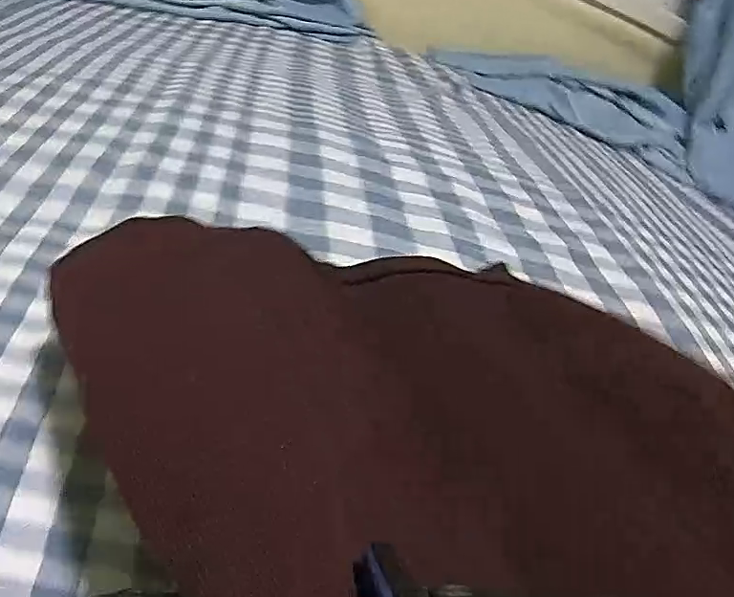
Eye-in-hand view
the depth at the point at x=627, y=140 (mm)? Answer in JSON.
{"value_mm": 1189}
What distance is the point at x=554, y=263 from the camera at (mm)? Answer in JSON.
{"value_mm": 576}
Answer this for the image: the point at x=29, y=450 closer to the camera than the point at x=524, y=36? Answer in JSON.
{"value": true}
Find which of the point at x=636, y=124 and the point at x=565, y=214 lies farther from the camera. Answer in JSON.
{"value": "point at x=636, y=124"}
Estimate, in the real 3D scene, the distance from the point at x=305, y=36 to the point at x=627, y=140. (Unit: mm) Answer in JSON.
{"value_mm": 584}
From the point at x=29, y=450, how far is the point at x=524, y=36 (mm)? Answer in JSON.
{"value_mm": 1370}
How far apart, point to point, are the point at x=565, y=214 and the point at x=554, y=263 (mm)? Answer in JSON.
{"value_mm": 156}
